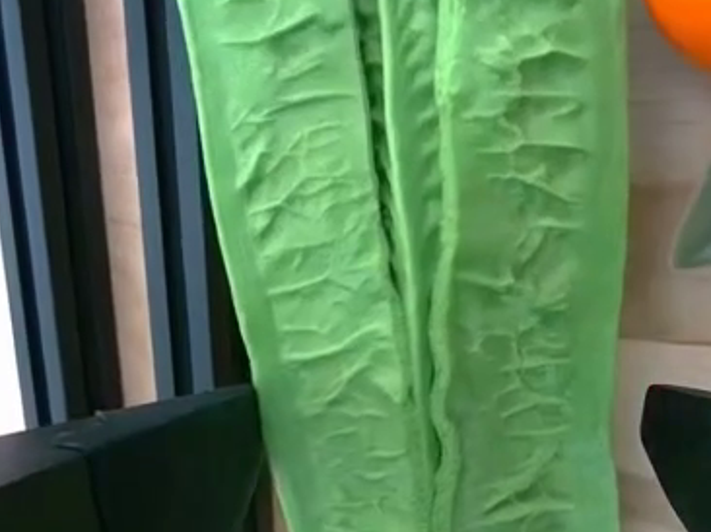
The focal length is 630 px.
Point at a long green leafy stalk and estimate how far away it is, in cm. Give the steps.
Position in the image: (428, 292)
Edge pixels: (236, 308), (618, 308)
Apparent span = 618 - 236 = 382 px
Physical span ≈ 5.9 cm
Depth = focal length × physical span / apparent span = 630 × 5.9 / 382 = 9.7 cm
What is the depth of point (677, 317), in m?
0.12
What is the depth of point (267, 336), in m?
0.10
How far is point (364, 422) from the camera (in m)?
0.10
